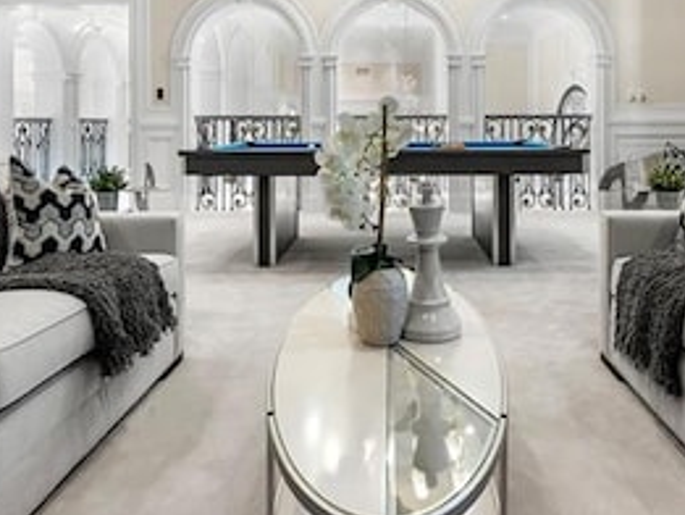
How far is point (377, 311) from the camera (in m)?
1.985
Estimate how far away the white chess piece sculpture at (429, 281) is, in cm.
208.2
